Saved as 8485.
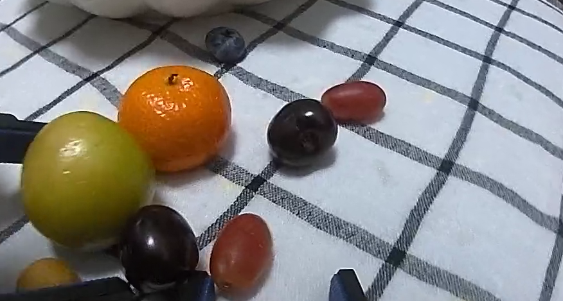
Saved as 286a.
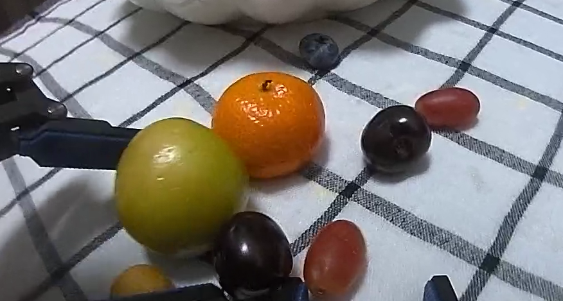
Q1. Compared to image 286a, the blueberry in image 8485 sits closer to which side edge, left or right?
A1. Left.

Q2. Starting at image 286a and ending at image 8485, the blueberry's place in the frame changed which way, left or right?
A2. Left.

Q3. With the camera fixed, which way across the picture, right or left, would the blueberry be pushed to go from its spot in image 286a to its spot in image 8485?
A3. Left.

